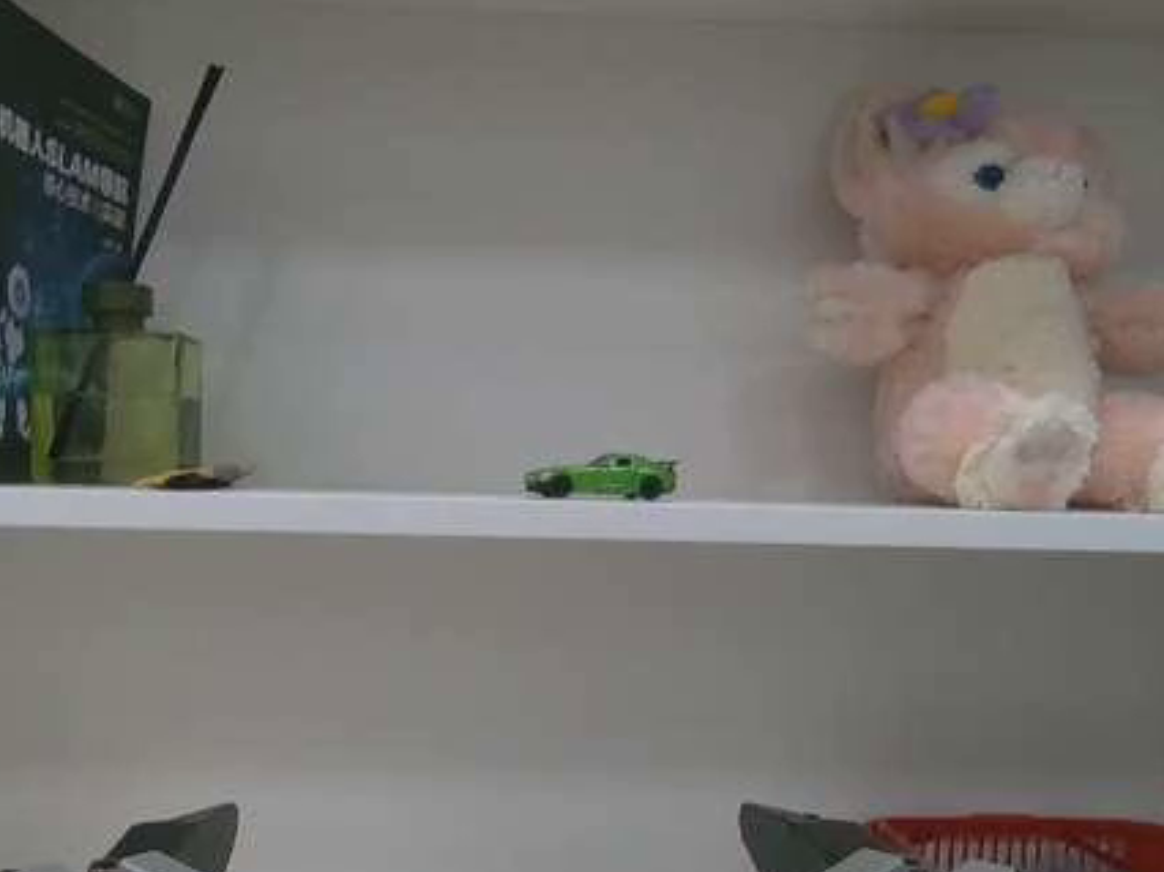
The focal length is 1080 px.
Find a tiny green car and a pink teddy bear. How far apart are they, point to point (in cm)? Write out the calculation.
Tiny green car: at (616, 474), depth ≈ 57.5 cm
Pink teddy bear: at (982, 310), depth ≈ 64.2 cm
Offset across the image ≈ 25.5 cm
Depth offset = 64.2 - 57.5 = 6.7 cm
Total distance = √(offset across the image² + depth offset²) = √(25.5² + 6.7²) = 26.4 cm
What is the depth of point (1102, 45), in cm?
73.3
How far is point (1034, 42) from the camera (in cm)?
73.2
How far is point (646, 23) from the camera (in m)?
0.73
